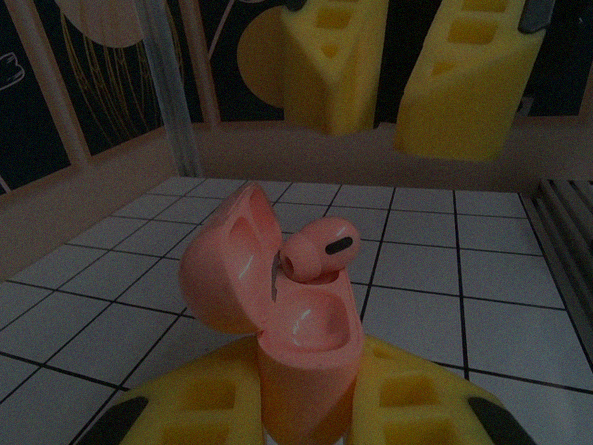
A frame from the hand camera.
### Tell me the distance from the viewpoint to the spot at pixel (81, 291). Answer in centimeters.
Approx. 47.8 cm.

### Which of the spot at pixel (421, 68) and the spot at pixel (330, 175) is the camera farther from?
The spot at pixel (330, 175).

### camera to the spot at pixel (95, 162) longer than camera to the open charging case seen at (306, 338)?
Yep.

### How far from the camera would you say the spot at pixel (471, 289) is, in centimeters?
Approx. 41.1 cm.

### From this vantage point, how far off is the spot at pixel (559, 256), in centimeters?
Approx. 46.5 cm.

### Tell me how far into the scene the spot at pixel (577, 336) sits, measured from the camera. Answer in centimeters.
Approx. 34.0 cm.

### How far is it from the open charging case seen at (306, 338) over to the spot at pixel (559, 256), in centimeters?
Approx. 51.5 cm.

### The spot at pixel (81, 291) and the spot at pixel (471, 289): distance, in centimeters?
Approx. 48.4 cm.

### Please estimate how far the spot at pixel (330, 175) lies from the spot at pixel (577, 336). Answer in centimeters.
Approx. 51.5 cm.

